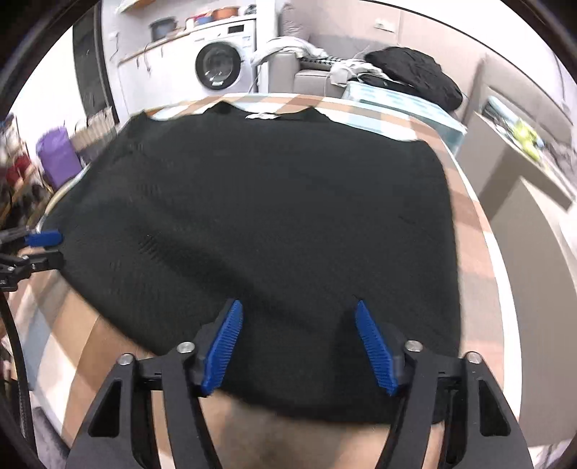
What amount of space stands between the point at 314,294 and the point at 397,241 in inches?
3.58

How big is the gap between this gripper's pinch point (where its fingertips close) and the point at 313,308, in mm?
13

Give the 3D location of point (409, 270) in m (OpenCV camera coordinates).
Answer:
(0.089, 0.020, 0.159)

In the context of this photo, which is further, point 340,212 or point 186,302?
point 340,212

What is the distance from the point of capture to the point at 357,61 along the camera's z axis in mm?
1191

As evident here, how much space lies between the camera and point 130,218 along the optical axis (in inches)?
6.49

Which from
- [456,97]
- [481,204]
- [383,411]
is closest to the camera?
[383,411]

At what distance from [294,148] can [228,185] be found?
0.320 ft

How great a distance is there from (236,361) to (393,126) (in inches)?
18.80

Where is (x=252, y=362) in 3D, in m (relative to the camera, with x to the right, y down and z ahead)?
(-0.026, 0.068, 0.114)

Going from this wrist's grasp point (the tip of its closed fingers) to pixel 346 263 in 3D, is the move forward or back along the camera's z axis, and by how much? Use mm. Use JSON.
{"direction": "forward", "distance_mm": 31}

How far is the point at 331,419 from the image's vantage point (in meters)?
0.096

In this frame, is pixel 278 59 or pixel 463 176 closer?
pixel 463 176

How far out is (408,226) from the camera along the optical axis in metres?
0.191

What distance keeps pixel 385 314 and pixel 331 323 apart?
3.8cm

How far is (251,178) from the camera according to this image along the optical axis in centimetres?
21.6

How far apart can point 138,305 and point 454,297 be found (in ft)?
0.790

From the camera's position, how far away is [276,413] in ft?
0.325

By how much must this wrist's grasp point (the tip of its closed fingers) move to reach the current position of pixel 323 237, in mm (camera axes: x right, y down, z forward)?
(20, -42, 44)

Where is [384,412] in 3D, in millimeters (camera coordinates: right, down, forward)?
(51, 98, 94)

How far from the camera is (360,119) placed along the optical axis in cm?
38.7

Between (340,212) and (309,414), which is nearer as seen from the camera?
(309,414)

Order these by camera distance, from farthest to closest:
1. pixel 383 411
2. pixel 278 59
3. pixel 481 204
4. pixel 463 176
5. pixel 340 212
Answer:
1. pixel 278 59
2. pixel 481 204
3. pixel 463 176
4. pixel 340 212
5. pixel 383 411

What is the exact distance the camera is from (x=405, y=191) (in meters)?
0.220

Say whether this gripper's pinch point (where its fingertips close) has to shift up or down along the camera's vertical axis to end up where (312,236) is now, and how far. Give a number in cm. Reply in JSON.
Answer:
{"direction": "up", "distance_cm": 4.3}

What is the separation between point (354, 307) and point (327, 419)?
0.075 metres

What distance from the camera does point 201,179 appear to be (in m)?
0.213
